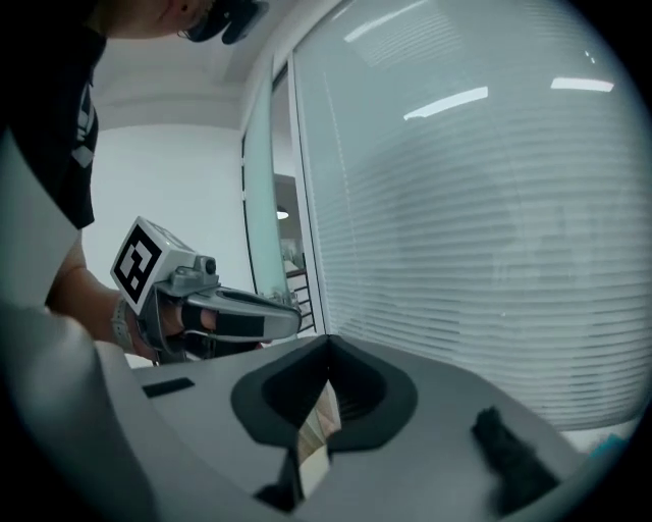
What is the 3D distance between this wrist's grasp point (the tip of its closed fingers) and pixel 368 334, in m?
0.384

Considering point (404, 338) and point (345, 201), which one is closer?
point (404, 338)

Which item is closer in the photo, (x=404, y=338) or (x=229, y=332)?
(x=229, y=332)

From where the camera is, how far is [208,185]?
1.138 m

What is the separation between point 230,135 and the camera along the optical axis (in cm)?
117.4

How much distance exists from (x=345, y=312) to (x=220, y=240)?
1.322 metres

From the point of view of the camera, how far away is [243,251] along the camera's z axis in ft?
4.377

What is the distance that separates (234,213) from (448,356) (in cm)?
165.4

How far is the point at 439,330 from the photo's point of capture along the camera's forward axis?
273 millimetres

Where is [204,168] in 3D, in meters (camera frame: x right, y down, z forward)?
(-1.165, -0.869, 1.100)

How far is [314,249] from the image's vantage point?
1.820 ft

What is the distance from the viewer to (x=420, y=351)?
1.005 feet

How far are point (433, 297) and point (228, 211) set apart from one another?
1.583 meters

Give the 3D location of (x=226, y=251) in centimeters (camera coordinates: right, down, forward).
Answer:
(-91.9, -8.2, 126.2)

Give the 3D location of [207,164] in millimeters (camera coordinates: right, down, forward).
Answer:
(-1145, -915, 1109)

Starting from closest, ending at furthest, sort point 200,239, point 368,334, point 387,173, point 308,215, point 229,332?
point 229,332
point 387,173
point 368,334
point 308,215
point 200,239

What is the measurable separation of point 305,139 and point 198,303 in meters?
0.672

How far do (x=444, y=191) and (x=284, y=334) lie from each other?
348 mm

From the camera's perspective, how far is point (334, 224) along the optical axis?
1.569 ft

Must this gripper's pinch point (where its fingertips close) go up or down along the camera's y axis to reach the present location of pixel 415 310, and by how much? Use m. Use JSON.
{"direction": "down", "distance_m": 0.062}

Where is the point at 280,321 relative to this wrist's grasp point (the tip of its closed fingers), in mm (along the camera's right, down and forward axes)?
(-33, 0, 19)

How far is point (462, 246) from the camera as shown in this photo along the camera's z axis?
0.231 m

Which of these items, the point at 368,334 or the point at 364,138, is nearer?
the point at 364,138

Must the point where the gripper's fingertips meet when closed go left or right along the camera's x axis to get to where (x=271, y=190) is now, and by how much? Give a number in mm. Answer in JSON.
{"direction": "left", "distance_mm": 206}

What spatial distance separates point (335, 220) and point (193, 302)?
427 mm

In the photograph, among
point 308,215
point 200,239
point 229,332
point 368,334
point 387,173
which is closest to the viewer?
point 229,332

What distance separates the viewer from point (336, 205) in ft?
1.504
